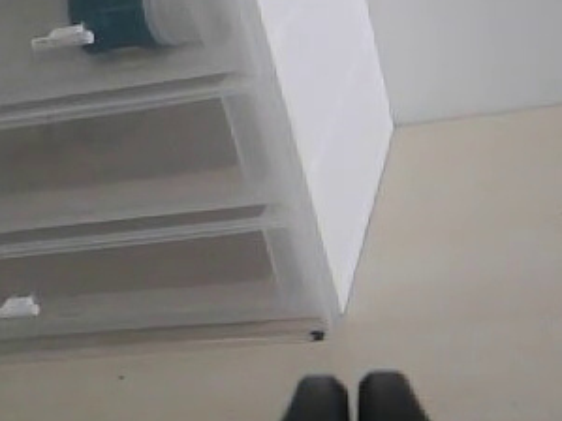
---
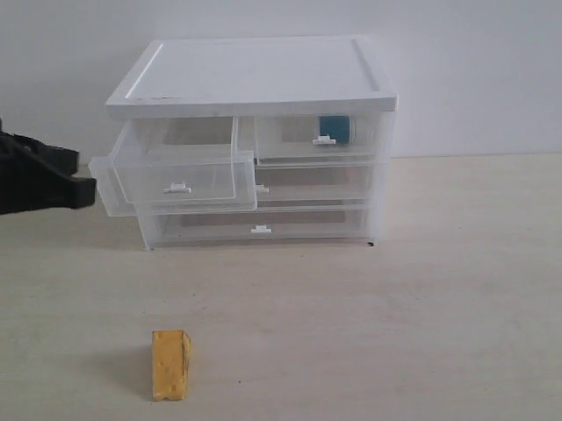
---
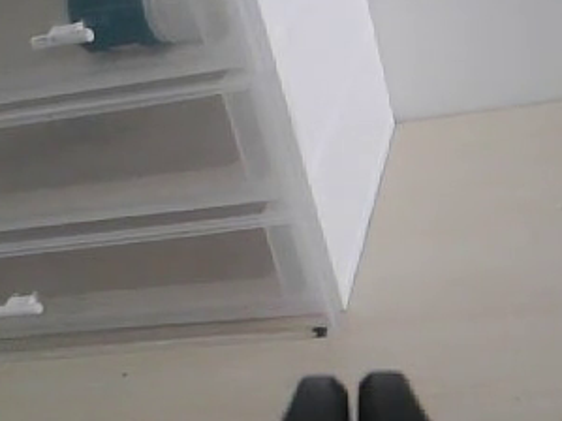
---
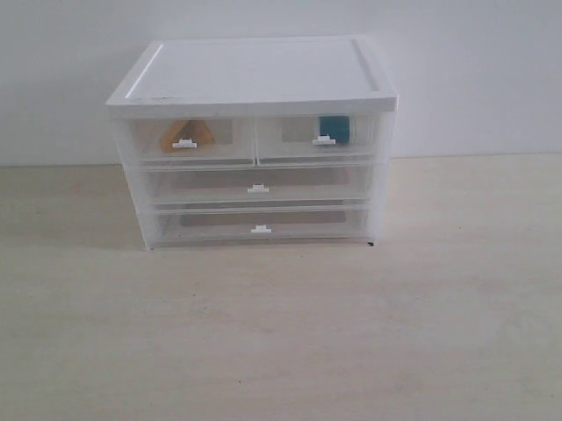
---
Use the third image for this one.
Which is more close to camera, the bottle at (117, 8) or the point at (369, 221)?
The bottle at (117, 8).
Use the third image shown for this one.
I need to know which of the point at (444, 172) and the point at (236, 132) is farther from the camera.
The point at (444, 172).
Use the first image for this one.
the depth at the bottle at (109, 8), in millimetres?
432 mm.
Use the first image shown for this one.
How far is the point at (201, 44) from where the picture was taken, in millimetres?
435 mm.
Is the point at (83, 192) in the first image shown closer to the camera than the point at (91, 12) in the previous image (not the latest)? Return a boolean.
False
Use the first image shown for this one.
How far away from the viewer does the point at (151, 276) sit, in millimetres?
524 mm.
